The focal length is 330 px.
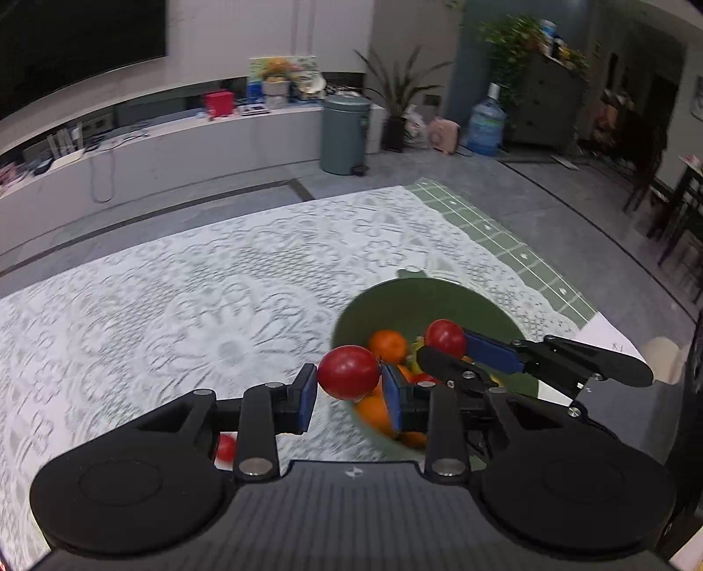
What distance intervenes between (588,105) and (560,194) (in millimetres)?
2419

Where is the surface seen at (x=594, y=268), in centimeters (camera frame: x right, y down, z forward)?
(122.4, -12.7, 132.9)

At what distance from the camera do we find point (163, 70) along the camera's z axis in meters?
1.187

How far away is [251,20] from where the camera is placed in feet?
4.011

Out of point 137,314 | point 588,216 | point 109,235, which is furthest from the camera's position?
point 588,216

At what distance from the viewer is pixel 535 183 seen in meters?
2.021

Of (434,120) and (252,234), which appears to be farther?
(434,120)

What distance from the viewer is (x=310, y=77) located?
1568mm

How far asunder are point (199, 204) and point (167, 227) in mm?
203

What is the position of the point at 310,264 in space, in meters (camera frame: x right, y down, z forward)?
(-0.061, -0.042, 0.471)

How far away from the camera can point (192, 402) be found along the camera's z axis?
0.087m

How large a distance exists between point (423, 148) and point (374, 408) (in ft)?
7.261

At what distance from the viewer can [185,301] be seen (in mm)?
397

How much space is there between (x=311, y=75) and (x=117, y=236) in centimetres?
134.0

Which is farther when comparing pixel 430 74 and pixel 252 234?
pixel 430 74

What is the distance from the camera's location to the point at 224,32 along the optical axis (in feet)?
3.944

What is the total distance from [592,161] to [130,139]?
4686 millimetres

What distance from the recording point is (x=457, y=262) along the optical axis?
509mm

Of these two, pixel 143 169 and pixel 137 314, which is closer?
pixel 137 314

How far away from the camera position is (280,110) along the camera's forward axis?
150.4 cm

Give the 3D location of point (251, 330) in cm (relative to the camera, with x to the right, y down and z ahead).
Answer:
(-12.0, 4.5, 37.7)

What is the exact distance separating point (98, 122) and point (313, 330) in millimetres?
1779

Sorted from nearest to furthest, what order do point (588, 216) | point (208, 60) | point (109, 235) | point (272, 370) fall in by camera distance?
point (272, 370) → point (109, 235) → point (208, 60) → point (588, 216)
